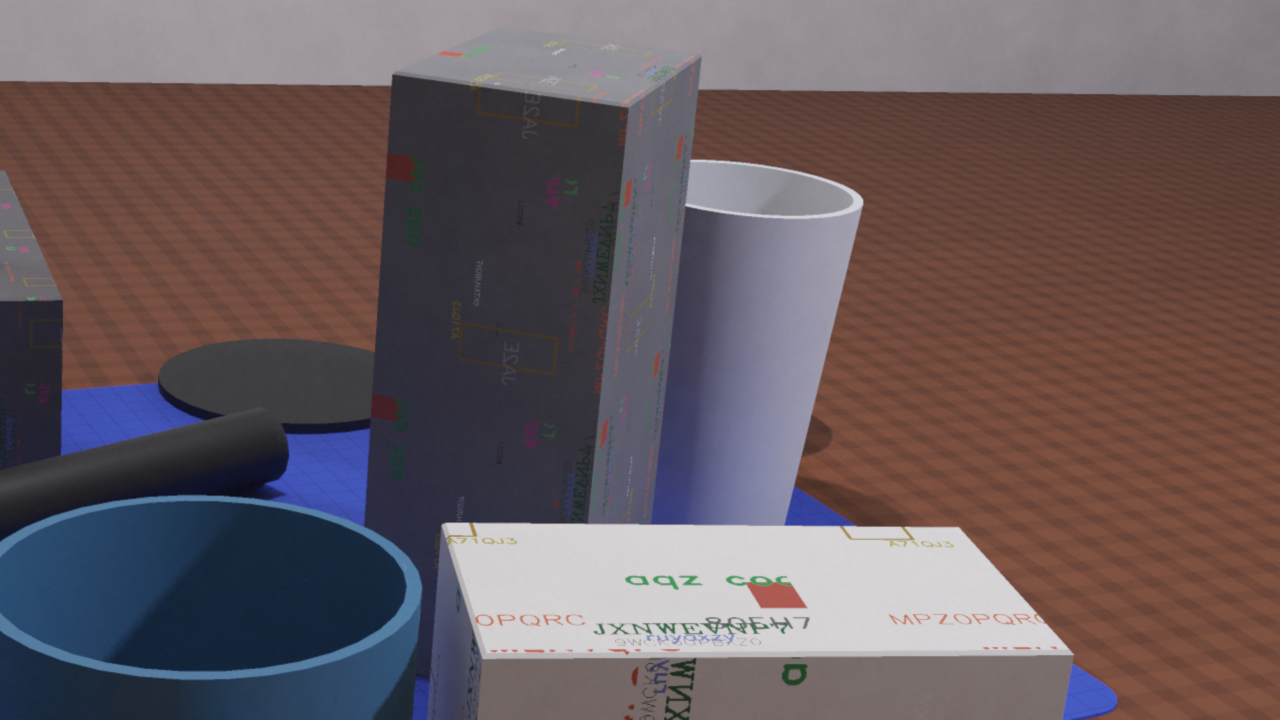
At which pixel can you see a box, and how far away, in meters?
(525, 288), 0.505 meters

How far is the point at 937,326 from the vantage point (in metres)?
0.926

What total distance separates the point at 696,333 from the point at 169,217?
43.1cm

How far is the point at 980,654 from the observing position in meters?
0.402

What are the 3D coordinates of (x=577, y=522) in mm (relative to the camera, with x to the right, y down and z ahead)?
(-16, 42, 520)

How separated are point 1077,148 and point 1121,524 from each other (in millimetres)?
722

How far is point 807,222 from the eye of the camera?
0.612 meters

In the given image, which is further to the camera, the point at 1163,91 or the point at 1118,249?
the point at 1163,91

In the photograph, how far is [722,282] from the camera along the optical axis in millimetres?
616

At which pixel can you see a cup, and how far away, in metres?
(748,339), 0.623 metres

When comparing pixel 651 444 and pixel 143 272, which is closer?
pixel 651 444

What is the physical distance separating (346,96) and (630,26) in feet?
0.743

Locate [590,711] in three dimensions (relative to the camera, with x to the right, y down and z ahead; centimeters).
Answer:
(-1.0, 6.8, 38.8)

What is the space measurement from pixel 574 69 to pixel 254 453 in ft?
0.618

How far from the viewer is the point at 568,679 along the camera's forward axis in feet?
1.261

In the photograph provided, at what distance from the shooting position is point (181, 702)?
35.7 centimetres

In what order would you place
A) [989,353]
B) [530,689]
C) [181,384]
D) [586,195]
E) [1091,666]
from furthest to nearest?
[989,353] > [181,384] > [1091,666] > [586,195] > [530,689]

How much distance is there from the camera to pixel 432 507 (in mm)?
528

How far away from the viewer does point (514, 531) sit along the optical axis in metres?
0.437
